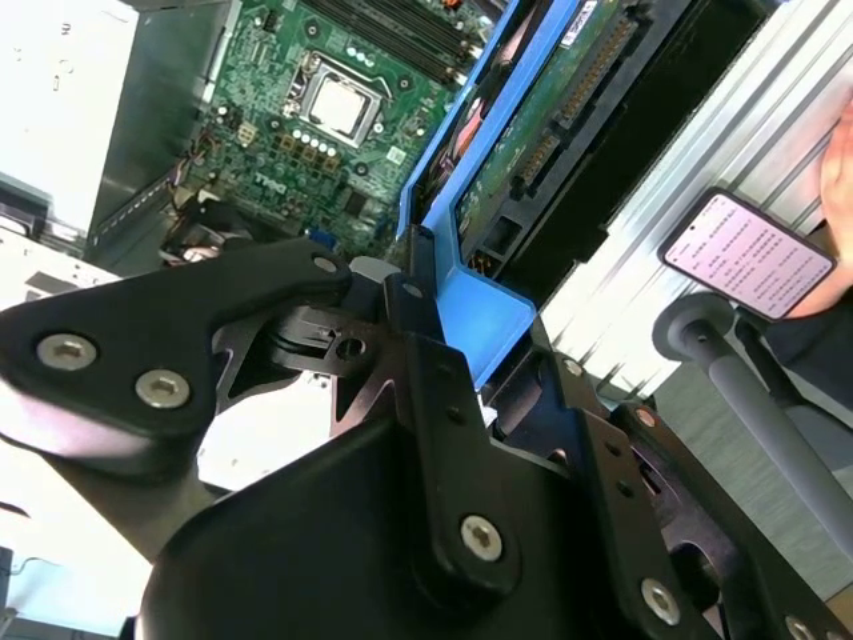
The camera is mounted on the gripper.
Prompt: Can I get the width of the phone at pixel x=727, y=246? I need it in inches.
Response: It measures about 3.2 inches.

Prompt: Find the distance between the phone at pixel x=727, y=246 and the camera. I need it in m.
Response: The depth is 0.475 meters.

